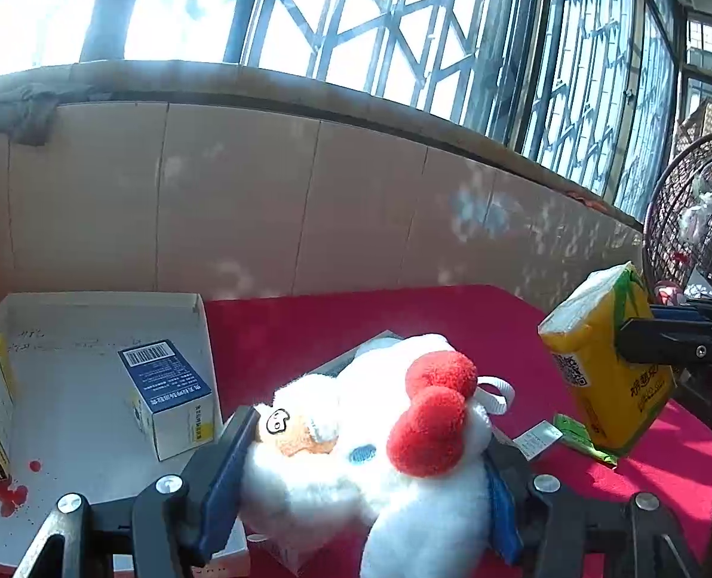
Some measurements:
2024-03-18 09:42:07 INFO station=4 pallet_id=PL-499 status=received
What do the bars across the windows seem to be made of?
They seem to be made of metal.
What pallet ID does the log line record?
The log line records the pallet ID PL-499.
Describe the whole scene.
A gripper holds a fluffy white toy with a red part above a table with a bright pinkish-red cover. An open white box with a small blue and white carton in it is on the left, and a yellow package is held up by another dark gripper on the right. Behind the table are a pale tiled wall and windows with metal bars.
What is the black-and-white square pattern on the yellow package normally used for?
It is normally scanned with a phone or reader to open a link or get information.
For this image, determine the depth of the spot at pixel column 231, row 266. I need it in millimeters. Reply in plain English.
The spot at pixel column 231, row 266 sits about 468 millimetres away.
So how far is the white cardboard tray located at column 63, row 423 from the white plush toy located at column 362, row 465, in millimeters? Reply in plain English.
That's roughly 279 millimetres.
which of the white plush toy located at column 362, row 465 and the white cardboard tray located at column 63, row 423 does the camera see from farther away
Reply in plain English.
The white cardboard tray is the farther one.
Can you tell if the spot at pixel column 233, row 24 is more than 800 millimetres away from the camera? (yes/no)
No
